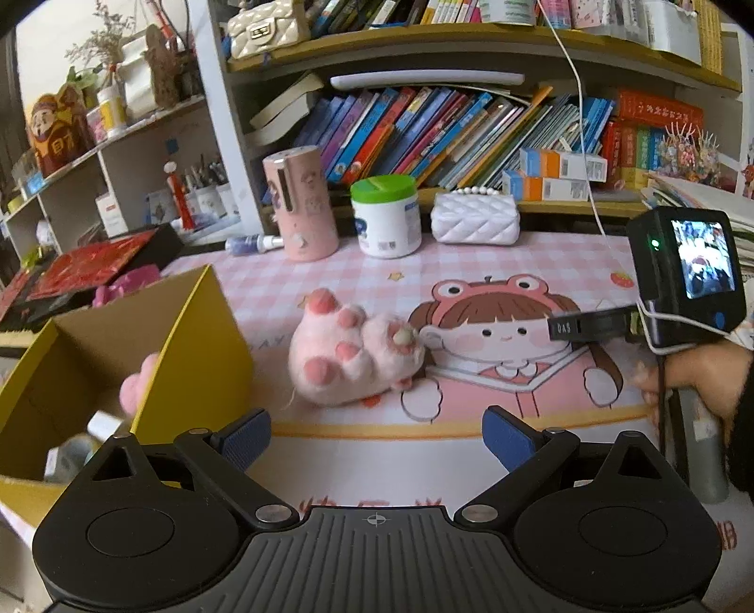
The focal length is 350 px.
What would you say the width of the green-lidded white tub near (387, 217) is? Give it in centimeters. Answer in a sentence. The span of the green-lidded white tub near (387, 217) from edge to edge is 8.9cm.
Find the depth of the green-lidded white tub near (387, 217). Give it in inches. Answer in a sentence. Seen from the camera, the green-lidded white tub near (387, 217) lies at a depth of 17.5in.
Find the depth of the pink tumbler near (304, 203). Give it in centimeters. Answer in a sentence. From the viewpoint of this photo, the pink tumbler near (304, 203) is 46.0cm away.
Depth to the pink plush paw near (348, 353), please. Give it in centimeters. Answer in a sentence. The distance from the camera to the pink plush paw near (348, 353) is 25.7cm.
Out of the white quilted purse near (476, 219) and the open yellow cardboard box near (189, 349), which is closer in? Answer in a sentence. Between the white quilted purse near (476, 219) and the open yellow cardboard box near (189, 349), the one more in the foreground is the open yellow cardboard box.
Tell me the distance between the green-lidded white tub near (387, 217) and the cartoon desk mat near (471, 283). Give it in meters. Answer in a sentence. The distance of the green-lidded white tub near (387, 217) from the cartoon desk mat near (471, 283) is about 0.139m.
